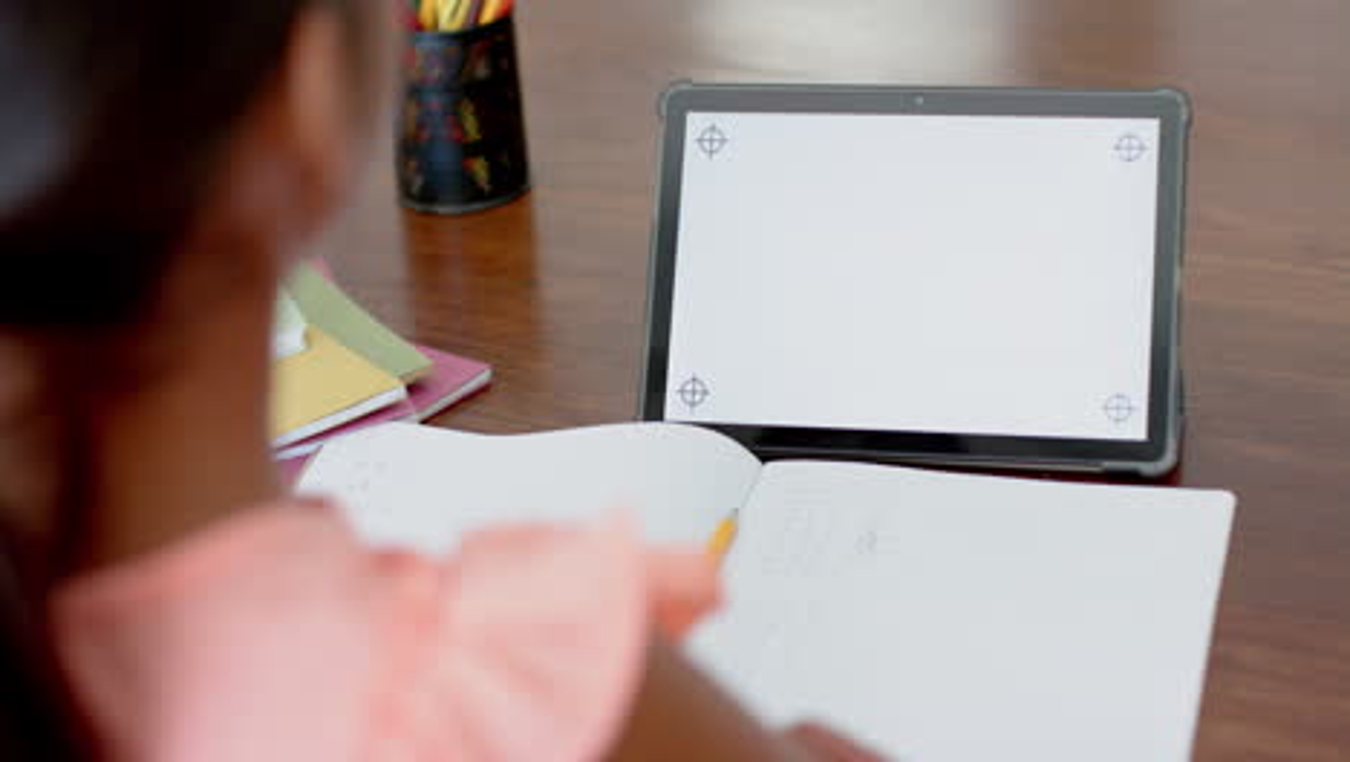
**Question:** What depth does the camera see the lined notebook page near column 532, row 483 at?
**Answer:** 1.30 m

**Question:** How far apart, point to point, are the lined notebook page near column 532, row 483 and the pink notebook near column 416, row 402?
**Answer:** 0.11 m

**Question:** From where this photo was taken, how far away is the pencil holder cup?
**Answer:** 1.52 m

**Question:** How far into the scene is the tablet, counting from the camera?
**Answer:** 1.32 m

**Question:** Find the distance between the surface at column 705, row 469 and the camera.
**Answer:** 1.29 m

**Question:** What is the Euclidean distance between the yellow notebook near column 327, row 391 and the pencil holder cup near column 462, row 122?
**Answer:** 0.22 m

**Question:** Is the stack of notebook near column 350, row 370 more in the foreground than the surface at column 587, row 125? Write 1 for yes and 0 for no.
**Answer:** 1

